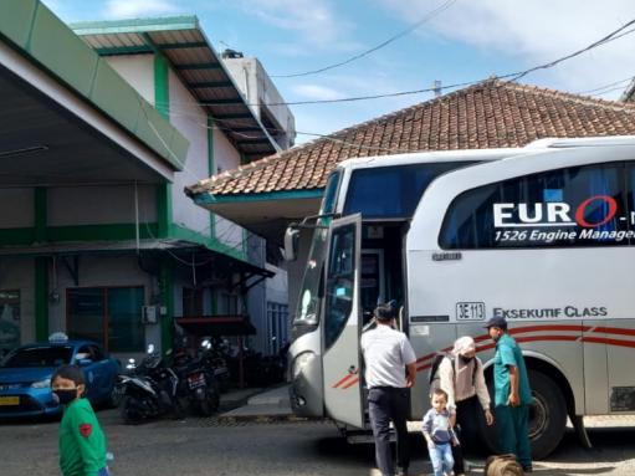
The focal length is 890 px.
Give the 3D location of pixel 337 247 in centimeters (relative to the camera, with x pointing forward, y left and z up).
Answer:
(994, -23, -11)

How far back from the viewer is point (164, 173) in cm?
2186

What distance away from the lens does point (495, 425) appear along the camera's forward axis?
9072mm

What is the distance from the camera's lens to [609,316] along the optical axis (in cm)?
961

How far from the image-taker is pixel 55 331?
22.4m

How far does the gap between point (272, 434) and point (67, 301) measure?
1114cm

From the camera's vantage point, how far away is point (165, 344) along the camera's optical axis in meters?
22.1

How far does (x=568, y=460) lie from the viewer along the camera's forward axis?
963 cm

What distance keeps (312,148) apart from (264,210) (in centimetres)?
179

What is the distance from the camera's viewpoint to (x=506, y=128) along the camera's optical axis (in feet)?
59.7

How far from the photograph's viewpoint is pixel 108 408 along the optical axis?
19.2m

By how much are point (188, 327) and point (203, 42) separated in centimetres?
806

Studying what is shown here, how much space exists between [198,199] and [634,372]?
9.48m

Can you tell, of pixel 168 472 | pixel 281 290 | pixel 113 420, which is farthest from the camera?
pixel 281 290

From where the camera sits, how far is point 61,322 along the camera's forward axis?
22405 millimetres

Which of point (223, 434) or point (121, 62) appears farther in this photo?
point (121, 62)

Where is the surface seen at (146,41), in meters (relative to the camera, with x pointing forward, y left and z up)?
(23.22, 4.35, 4.99)

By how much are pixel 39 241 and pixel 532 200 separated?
51.5 ft

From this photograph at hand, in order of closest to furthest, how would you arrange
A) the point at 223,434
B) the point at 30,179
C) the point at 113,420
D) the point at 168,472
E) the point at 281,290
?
the point at 168,472
the point at 223,434
the point at 113,420
the point at 30,179
the point at 281,290

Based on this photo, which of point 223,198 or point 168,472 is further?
point 223,198

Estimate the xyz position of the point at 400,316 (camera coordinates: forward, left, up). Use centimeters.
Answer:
(979, -92, -87)

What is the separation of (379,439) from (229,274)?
16753 mm

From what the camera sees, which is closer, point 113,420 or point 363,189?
point 363,189
